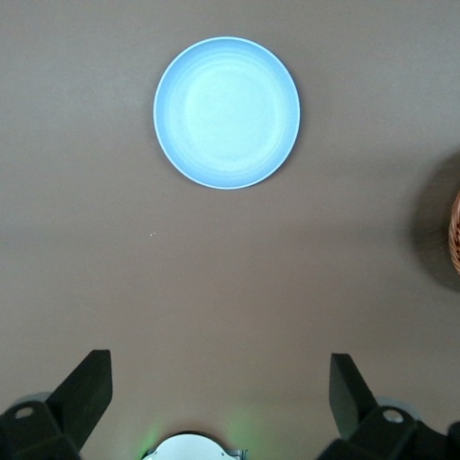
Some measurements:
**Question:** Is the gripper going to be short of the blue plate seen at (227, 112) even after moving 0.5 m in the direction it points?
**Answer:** no

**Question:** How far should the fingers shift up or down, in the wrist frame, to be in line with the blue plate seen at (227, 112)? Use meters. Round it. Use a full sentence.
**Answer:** Seen from the wrist camera, the blue plate seen at (227, 112) sits off the gripper axis vertically, at 0.20 m up.

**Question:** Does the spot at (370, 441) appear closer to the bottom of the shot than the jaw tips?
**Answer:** Yes.

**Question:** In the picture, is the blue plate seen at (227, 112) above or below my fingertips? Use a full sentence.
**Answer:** In the picture, the blue plate seen at (227, 112) is above the fingertips.

